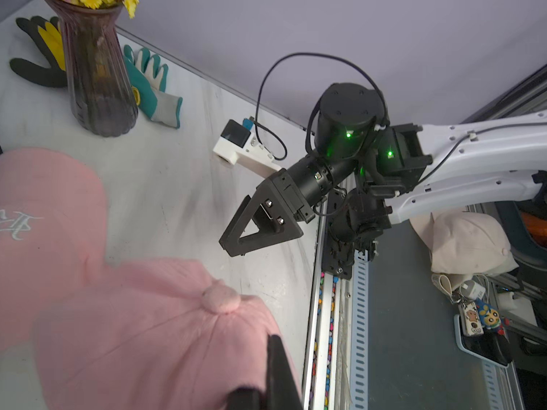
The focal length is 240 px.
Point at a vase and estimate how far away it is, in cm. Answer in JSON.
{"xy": [103, 103], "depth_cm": 39.6}
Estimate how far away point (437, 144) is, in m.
0.297
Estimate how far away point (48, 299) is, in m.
0.291
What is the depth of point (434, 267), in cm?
59.7
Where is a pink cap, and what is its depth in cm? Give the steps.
Position in the image: (19, 255)
Edges: (14, 151), (14, 344)
Span in pixels = 344 - 151 = 193 px
Actual span ≈ 23.9 cm
Distance = focal length × actual span / span in pixels = 240 × 23.9 / 193 = 29.7 cm
